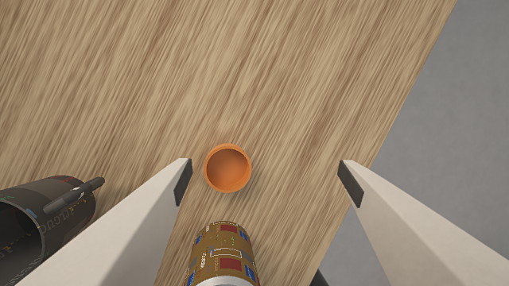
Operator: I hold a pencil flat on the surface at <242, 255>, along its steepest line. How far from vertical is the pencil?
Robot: 0°
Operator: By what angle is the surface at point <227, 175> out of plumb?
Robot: 90°
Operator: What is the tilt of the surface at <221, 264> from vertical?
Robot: 0°
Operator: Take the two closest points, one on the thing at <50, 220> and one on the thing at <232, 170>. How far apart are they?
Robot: 10 centimeters
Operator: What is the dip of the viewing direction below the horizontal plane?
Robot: 80°
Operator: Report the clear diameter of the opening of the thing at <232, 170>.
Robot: 5 centimeters
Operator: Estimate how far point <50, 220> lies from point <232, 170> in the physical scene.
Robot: 17 centimeters
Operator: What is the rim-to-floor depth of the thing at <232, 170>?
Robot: 2 centimeters
